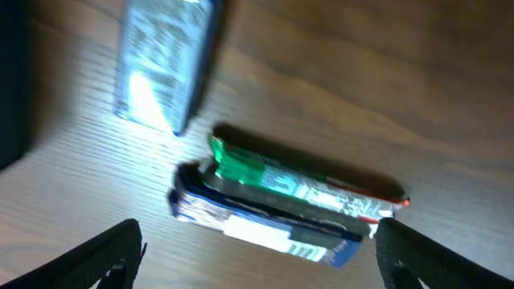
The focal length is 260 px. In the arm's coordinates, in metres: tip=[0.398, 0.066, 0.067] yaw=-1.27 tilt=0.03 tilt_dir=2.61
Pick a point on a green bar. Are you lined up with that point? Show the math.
Green bar: pixel (305, 181)
Going straight down, the gripper lands at: (258, 149)
Gap right in the picture ≈ 0.028 m
Gap up in the picture ≈ -0.014 m
Picture right, in the arm's axes = (cos(yaw), sin(yaw)) = (cos(-1.27), sin(-1.27)) = (0.296, -0.955)
Picture up, in the arm's axes = (-sin(yaw), cos(yaw)) = (0.955, 0.296)
Move = gap right × picture right + gap up × picture up = 0.028 × (0.296, -0.955) + (-0.014) × (0.955, 0.296) = (-0.005, -0.031) m
Goal = tip + move = (0.398, 0.066) + (-0.005, -0.031) = (0.393, 0.035) m
Distance to move = √((-0.005)² + (-0.031)²) = 0.031 m
Lined up (within 0.02 m)? 0.031 ≥ 0.02, so no
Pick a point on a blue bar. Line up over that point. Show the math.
Blue bar: pixel (267, 222)
Going straight down, the gripper lands at: (258, 149)
Gap right in the picture ≈ 0.006 m
Gap up in the picture ≈ -0.047 m
Picture right, in the arm's axes = (cos(yaw), sin(yaw)) = (cos(-1.27), sin(-1.27)) = (0.296, -0.955)
Picture up, in the arm's axes = (-sin(yaw), cos(yaw)) = (0.955, 0.296)
Move = gap right × picture right + gap up × picture up = 0.006 × (0.296, -0.955) + (-0.047) × (0.955, 0.296) = (-0.043, -0.020) m
Goal = tip + move = (0.398, 0.066) + (-0.043, -0.020) = (0.355, 0.046) m
Distance to move = √((-0.043)² + (-0.020)²) = 0.047 m
Lined up to begin with (within 0.02 m)? 0.047 ≥ 0.02, so no
